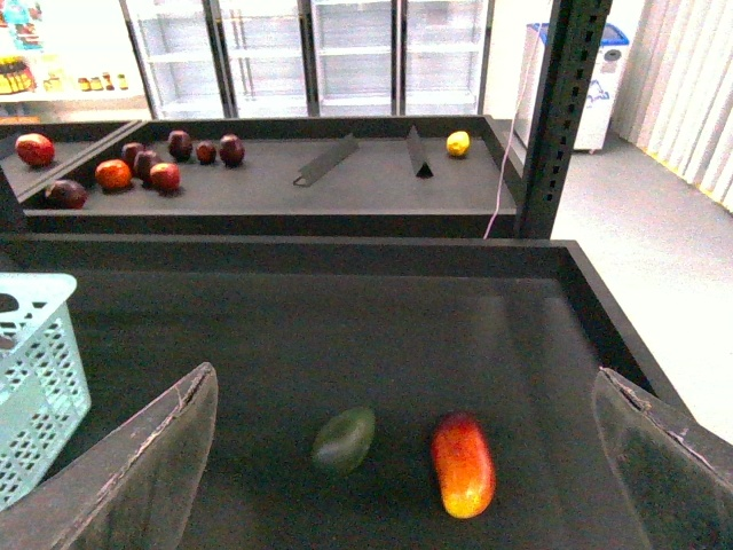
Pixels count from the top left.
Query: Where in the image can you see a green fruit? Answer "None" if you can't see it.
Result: (344, 440)
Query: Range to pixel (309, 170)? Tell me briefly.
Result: 1241 millimetres from the camera.
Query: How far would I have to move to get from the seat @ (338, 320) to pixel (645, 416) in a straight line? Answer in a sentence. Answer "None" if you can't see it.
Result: None
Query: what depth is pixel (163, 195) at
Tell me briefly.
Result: Depth: 1163 millimetres.
